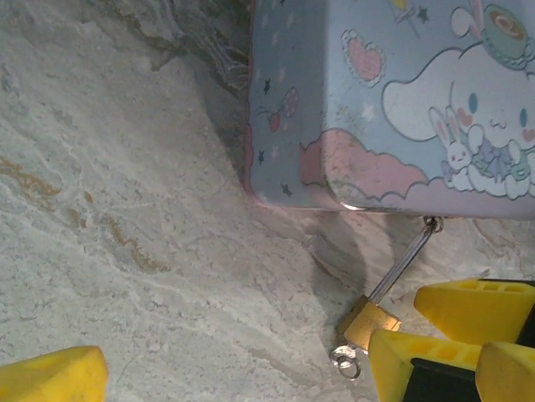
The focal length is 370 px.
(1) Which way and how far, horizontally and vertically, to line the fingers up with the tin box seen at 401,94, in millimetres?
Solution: 41 mm right; 56 mm up
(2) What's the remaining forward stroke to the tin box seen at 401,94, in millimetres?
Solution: 71 mm
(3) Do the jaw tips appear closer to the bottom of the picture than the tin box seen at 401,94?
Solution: yes
